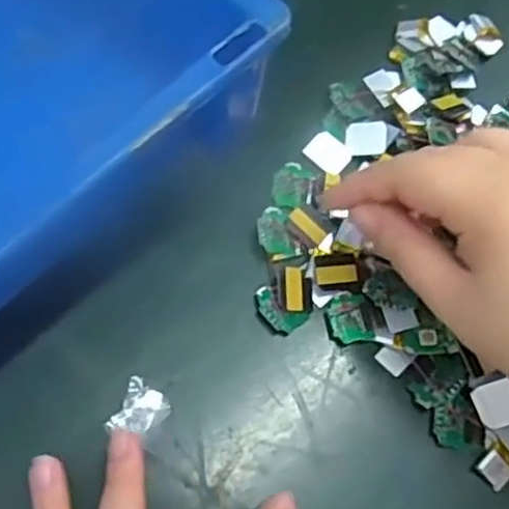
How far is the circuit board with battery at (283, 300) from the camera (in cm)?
34.3
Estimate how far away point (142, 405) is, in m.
0.322
